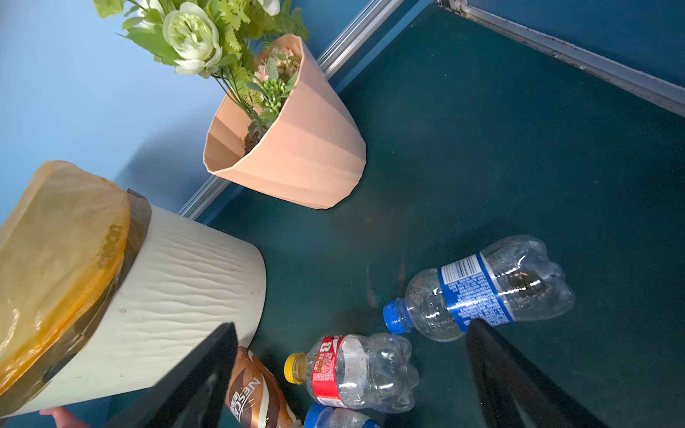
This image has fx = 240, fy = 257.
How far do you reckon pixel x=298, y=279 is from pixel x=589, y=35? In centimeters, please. About 47.5cm
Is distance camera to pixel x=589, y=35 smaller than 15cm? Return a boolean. False
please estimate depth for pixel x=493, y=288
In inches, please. About 7.6in
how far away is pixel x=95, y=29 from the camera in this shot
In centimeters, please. About 34.3cm
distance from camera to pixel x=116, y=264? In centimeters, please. About 26.1cm
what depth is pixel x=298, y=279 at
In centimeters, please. About 39.6cm
